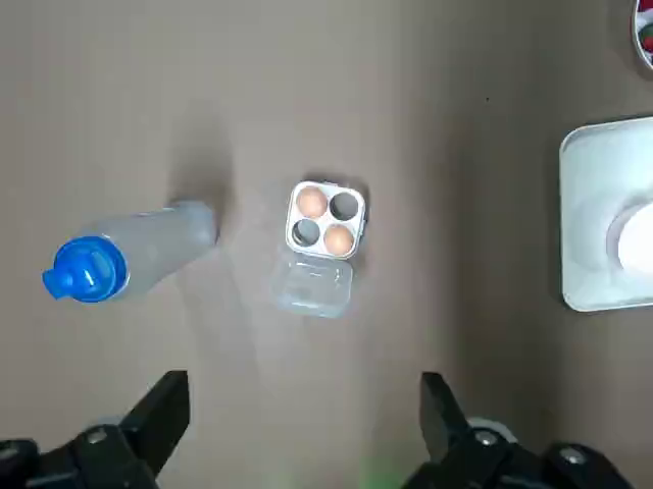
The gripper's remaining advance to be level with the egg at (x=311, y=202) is sixteen inches.
